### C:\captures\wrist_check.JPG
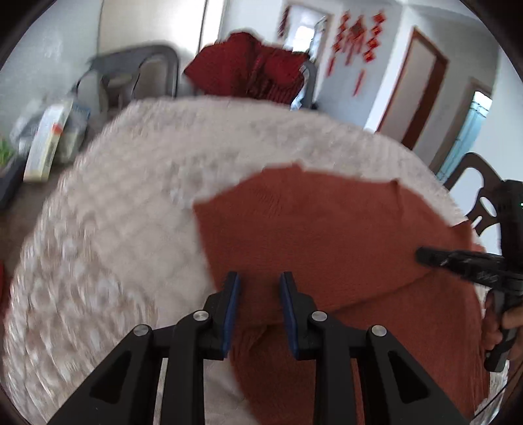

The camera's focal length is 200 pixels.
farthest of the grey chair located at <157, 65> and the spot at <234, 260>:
The grey chair located at <157, 65>
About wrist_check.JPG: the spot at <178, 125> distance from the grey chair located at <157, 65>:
0.397 m
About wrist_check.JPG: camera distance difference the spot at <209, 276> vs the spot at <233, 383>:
0.045 m
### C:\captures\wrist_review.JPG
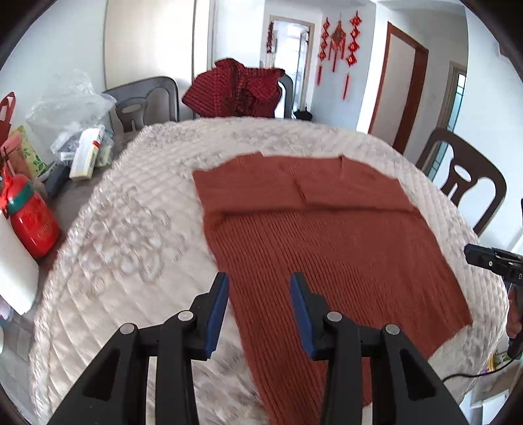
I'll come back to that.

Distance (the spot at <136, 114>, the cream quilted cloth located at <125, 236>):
0.675 m
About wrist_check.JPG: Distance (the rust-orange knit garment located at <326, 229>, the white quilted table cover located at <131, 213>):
0.176 m
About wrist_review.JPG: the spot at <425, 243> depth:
0.221 m
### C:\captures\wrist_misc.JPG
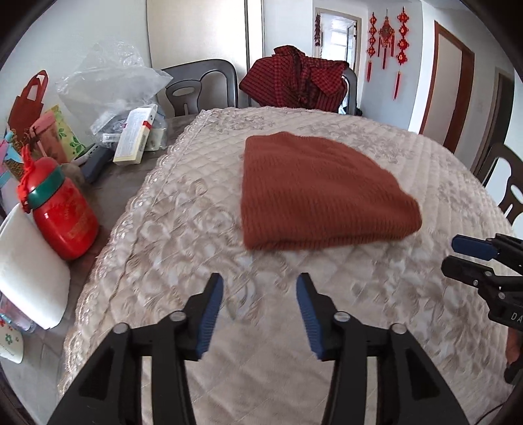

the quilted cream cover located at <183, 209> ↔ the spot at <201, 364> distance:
0.162 m
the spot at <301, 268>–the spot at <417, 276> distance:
0.124 m
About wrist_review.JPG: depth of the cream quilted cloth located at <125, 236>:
0.210 m
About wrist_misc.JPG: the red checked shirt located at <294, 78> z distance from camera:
0.613 m
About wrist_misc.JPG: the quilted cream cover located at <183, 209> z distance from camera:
0.217 m
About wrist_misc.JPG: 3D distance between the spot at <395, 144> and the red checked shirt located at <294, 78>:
0.480 m
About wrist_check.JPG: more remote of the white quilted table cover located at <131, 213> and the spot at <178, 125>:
The spot at <178, 125>
